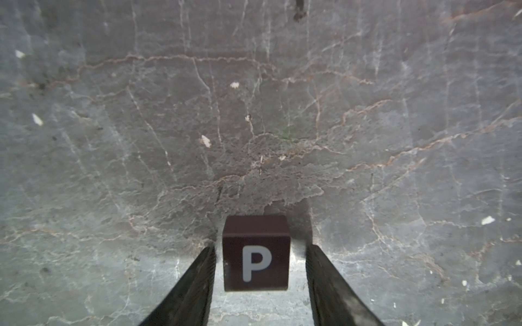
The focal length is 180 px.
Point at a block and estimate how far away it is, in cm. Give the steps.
Pixel: (256, 237)
Opposite edges: (222, 253), (289, 252)
Apparent size = sqrt((289 - 222)^2 + (253 - 252)^2) = 67 px
Actual size ≈ 2.9 cm
Depth = focal length * actual size / apparent size = 180 * 2.9 / 67 = 7.8 cm
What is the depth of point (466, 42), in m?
0.077
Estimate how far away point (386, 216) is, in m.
0.095
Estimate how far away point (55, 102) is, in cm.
7.7
